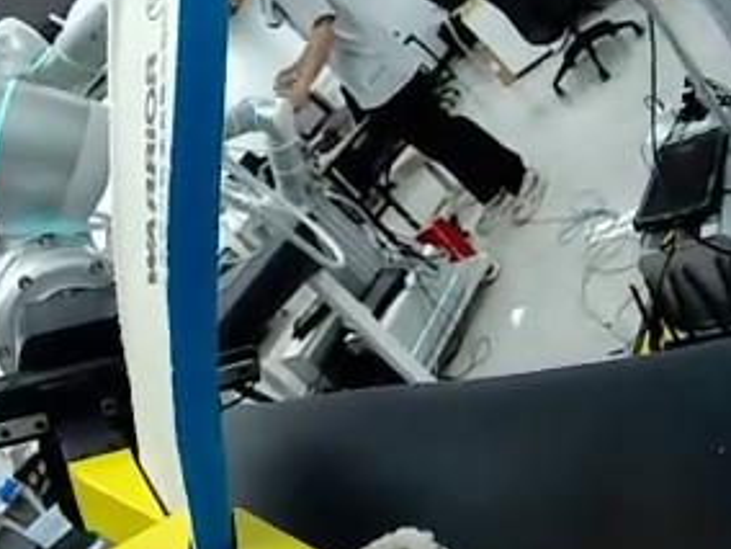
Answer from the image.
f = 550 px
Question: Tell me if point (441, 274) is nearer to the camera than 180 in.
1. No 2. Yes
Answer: 2. Yes

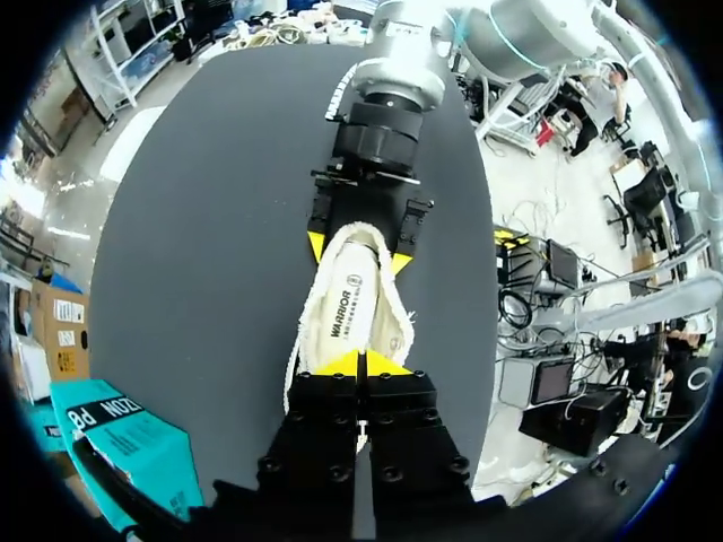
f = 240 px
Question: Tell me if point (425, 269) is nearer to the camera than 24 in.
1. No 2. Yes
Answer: 2. Yes

